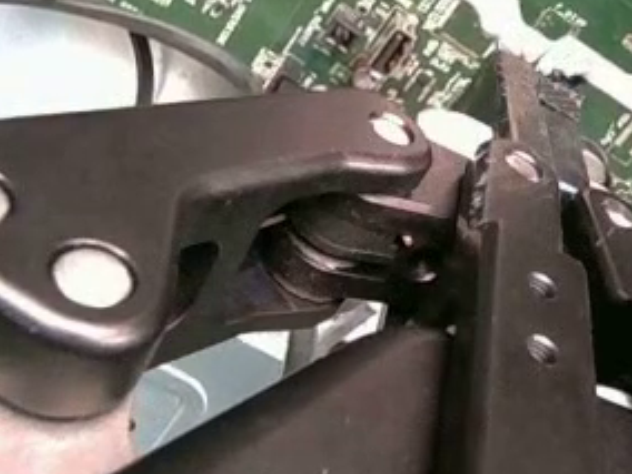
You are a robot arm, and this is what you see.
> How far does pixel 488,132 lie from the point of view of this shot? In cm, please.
14.0 cm.
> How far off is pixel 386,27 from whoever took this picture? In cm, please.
22.6 cm.
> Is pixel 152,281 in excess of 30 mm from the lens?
Yes.
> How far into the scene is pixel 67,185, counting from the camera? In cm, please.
8.1 cm.
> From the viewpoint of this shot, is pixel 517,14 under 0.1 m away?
No.
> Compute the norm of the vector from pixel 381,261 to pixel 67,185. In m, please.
0.046 m.
